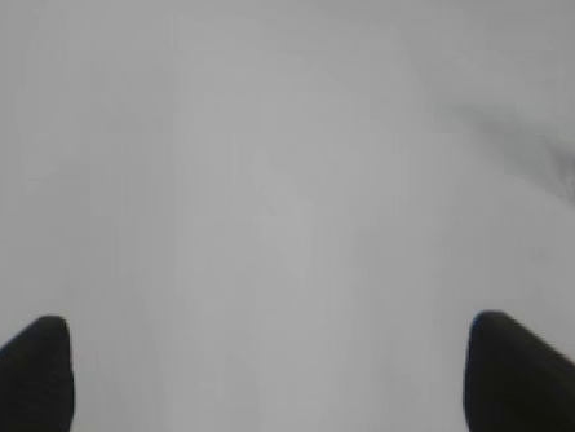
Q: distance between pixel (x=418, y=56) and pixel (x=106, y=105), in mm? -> roughly 299 millimetres
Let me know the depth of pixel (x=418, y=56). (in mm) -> roughly 611 millimetres
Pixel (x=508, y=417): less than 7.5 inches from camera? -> yes
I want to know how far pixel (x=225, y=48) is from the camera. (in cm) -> roughly 57.4 centimetres
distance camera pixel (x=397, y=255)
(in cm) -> roughly 45.8 centimetres
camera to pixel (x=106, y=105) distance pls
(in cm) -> roughly 50.6 centimetres
